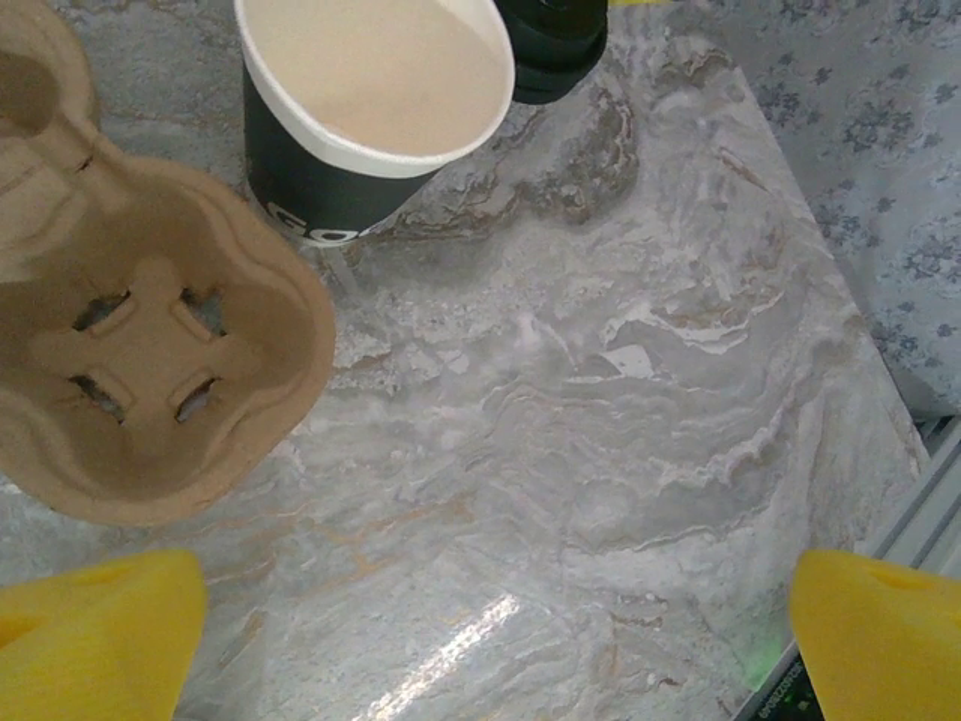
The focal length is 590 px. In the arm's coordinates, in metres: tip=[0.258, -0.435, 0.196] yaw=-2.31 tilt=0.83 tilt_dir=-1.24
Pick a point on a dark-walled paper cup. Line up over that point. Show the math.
Dark-walled paper cup: at (325, 187)
Spot straight below the gripper: (300, 540)
Gap right in the picture: about -0.015 m (measured parallel to the ground, though from here the point appears right of the landing spot)
Gap up in the picture: about 0.117 m
Picture right, in the arm's axes = (cos(yaw), sin(yaw)) = (cos(-2.31), sin(-2.31)) = (-0.674, -0.739)
Picture up, in the arm's axes = (-sin(yaw), cos(yaw)) = (0.739, -0.674)
Move = gap right * picture right + gap up * picture up = -0.015 * (-0.674, -0.739) + 0.117 * (0.739, -0.674) = (0.097, -0.068) m
Target = tip + move = (0.258, -0.435) + (0.097, -0.068) = (0.355, -0.503) m
Length of the move = sqrt(0.097^2 + (-0.068)^2) = 0.118 m
Lined up before moving (within 0.02 m)? 0.118 >= 0.02, so no
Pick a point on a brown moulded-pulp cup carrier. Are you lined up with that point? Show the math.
Brown moulded-pulp cup carrier: at (168, 329)
Spot straight below the gripper: (300, 540)
Gap right in the picture: about -0.059 m
Gap up in the picture: about 0.078 m
Picture right, in the arm's axes = (cos(yaw), sin(yaw)) = (cos(-2.31), sin(-2.31)) = (-0.674, -0.739)
Picture up, in the arm's axes = (-sin(yaw), cos(yaw)) = (0.739, -0.674)
Move = gap right * picture right + gap up * picture up = -0.059 * (-0.674, -0.739) + 0.078 * (0.739, -0.674) = (0.097, -0.009) m
Target = tip + move = (0.258, -0.435) + (0.097, -0.009) = (0.355, -0.444) m
Length of the move = sqrt(0.097^2 + (-0.009)^2) = 0.097 m
Lined up (within 0.02 m)? 0.097 >= 0.02, so no
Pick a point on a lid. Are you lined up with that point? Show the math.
Lid: at (559, 36)
Spot straight below the gripper: (300, 540)
Gap right in the picture: about 0.079 m
Gap up in the picture: about 0.215 m
Picture right, in the arm's axes = (cos(yaw), sin(yaw)) = (cos(-2.31), sin(-2.31)) = (-0.674, -0.739)
Picture up, in the arm's axes = (-sin(yaw), cos(yaw)) = (0.739, -0.674)
Move = gap right * picture right + gap up * picture up = 0.079 * (-0.674, -0.739) + 0.215 * (0.739, -0.674) = (0.106, -0.203) m
Target = tip + move = (0.258, -0.435) + (0.106, -0.203) = (0.364, -0.638) m
Length of the move = sqrt(0.106^2 + (-0.203)^2) = 0.229 m
Lined up (within 0.02 m)? 0.229 >= 0.02, so no
